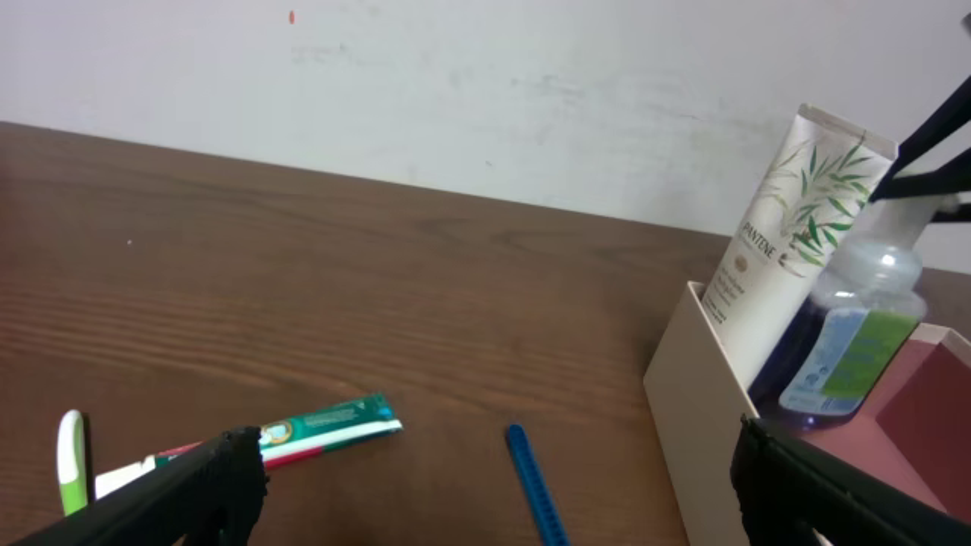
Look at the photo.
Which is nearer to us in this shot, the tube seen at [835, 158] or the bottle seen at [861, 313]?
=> The tube
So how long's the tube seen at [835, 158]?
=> About 12.7 centimetres
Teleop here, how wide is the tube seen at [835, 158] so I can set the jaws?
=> About 4.9 centimetres
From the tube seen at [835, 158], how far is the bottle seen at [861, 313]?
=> About 9.5 centimetres
